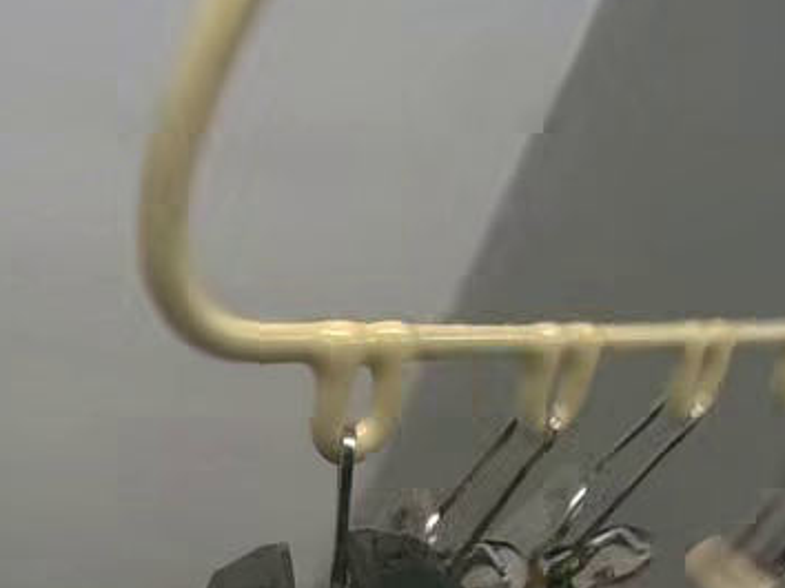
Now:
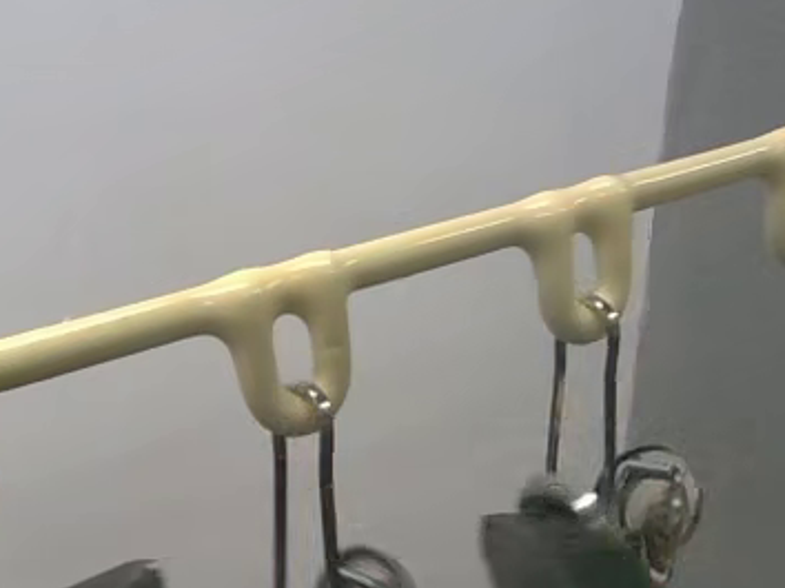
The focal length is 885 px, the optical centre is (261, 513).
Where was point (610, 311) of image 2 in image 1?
moved
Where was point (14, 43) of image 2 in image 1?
out of view
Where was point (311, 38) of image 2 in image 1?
out of view
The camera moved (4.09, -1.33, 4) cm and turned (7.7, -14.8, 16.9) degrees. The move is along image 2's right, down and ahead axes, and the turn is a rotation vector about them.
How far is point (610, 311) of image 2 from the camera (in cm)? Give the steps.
Match in image 1: it moved, so can't triangulate
Estimated depth ≈ 17.5 cm
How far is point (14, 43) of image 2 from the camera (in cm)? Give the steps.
Match in image 1: out of view, so can't triangulate
Estimated depth ≈ 58.9 cm
